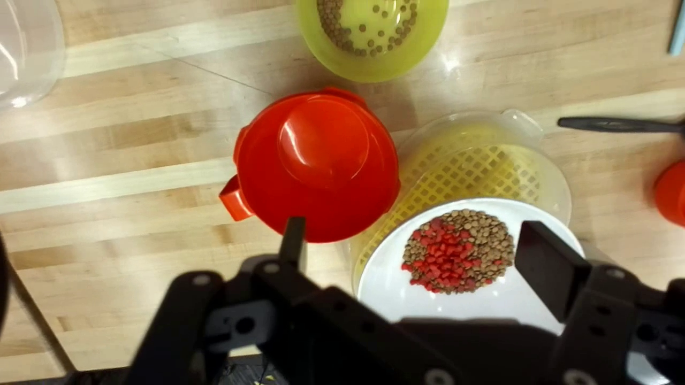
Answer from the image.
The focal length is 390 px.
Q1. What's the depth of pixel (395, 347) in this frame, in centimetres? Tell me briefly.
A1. The camera sees pixel (395, 347) at a depth of 7.7 centimetres.

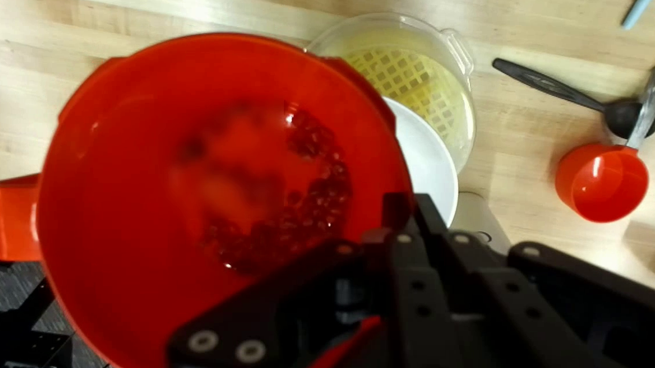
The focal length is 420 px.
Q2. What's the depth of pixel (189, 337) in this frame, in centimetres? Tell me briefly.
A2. The camera sees pixel (189, 337) at a depth of 8.7 centimetres.

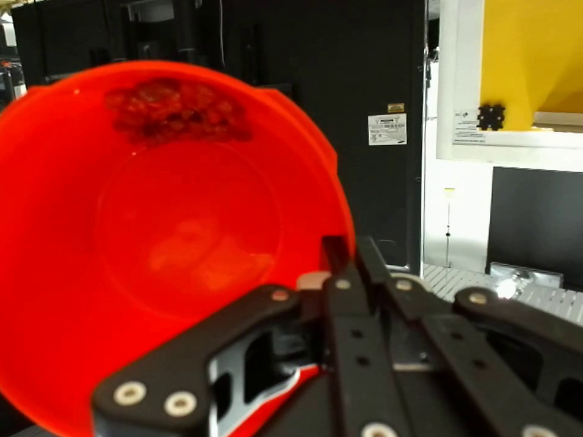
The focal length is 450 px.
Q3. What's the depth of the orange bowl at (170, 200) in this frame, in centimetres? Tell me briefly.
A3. The camera sees the orange bowl at (170, 200) at a depth of 20.9 centimetres.

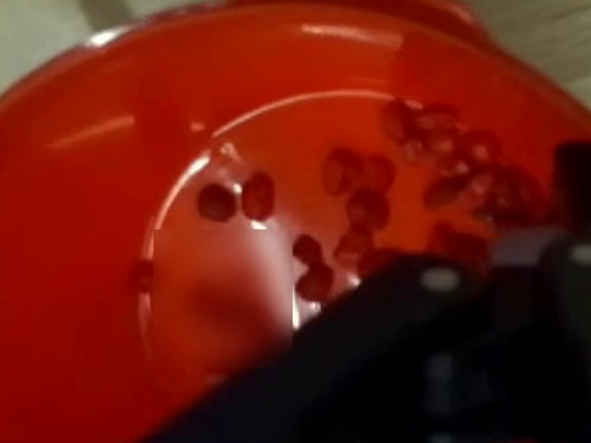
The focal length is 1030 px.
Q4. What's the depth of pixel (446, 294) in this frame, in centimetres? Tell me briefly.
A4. The camera sees pixel (446, 294) at a depth of 11.7 centimetres.

